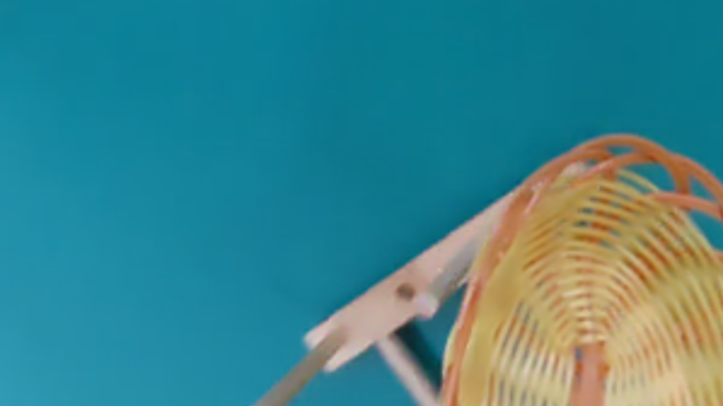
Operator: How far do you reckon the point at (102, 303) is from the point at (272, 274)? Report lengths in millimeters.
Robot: 96 millimeters
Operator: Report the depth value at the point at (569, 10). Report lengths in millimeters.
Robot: 459 millimeters
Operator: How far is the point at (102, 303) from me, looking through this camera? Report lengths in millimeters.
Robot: 571 millimeters
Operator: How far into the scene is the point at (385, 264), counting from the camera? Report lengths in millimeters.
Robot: 513 millimeters
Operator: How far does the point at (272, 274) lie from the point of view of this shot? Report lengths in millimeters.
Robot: 535 millimeters
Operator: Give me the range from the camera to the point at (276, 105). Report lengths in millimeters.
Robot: 514 millimeters
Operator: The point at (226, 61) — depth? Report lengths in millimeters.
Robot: 518 millimeters
